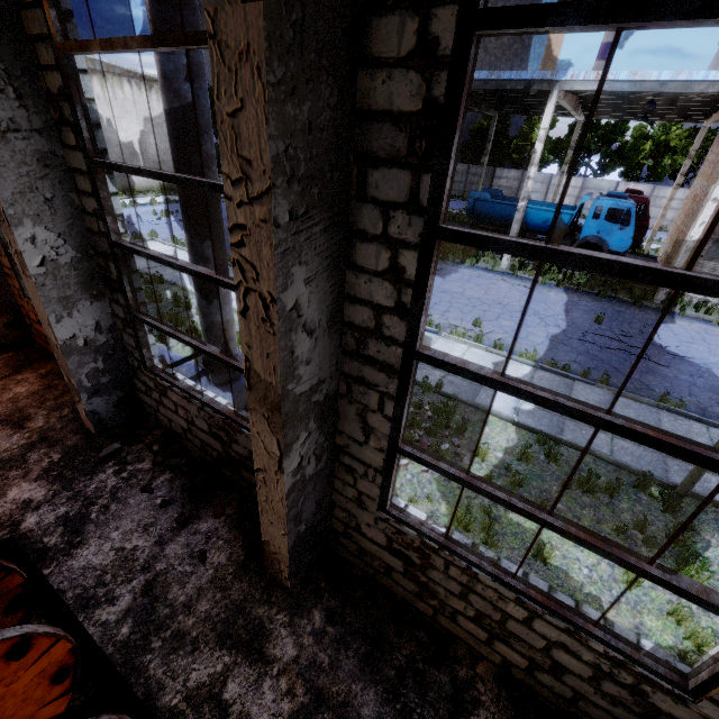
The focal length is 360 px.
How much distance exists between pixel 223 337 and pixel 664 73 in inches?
714

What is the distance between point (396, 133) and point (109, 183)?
430 centimetres

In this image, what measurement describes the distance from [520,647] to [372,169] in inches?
184

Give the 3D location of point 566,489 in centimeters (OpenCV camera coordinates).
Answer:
(392, 245, 680)

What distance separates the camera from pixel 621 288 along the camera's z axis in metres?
17.6

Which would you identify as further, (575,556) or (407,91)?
(575,556)

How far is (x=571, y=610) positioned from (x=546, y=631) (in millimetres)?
348

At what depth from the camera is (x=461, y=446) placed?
297 inches

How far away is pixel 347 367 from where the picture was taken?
11.1 feet

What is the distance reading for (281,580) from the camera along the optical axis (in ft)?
14.1

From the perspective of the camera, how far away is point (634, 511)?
21.3 feet

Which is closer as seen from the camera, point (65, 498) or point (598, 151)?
point (65, 498)

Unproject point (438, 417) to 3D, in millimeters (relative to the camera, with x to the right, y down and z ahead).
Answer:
(1824, 1333, 8281)

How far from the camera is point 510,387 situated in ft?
8.52

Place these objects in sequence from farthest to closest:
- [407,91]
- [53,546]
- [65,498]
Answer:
[65,498]
[53,546]
[407,91]

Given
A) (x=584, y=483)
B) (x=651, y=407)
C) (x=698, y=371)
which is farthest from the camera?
(x=698, y=371)

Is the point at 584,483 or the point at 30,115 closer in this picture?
the point at 30,115

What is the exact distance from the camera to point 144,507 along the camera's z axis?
5227 millimetres

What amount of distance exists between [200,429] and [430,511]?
4056 millimetres

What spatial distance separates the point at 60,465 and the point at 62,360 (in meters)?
1.73

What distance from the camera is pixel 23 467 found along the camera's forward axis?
571 cm

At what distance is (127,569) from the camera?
14.9 ft

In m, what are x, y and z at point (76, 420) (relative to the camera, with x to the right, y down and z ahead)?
(-5.18, 1.12, 6.59)
